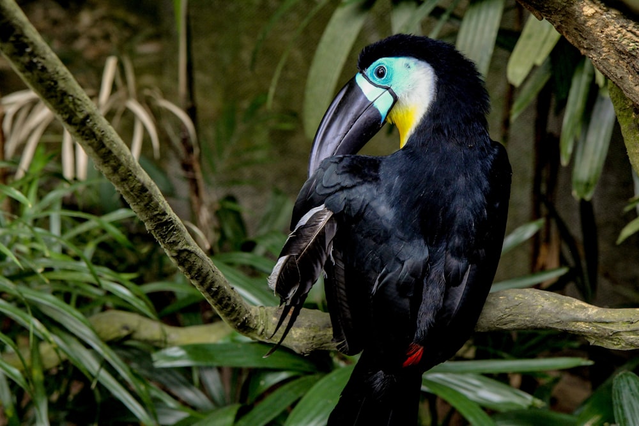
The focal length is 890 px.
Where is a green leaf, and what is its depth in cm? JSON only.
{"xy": [230, 356], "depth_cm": 83.5}
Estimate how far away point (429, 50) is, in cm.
71.2
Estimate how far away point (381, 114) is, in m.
0.739
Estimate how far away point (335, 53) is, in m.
0.895
